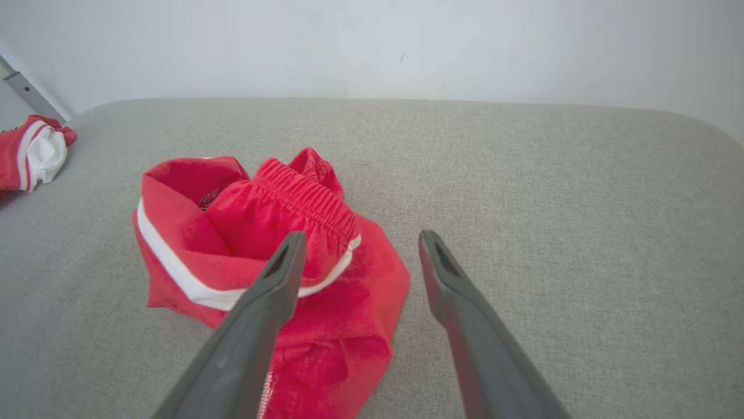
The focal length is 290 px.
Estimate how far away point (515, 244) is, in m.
0.215
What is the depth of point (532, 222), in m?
0.226
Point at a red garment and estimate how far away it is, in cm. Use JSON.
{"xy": [221, 217], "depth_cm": 15.4}
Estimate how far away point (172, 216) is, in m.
0.141
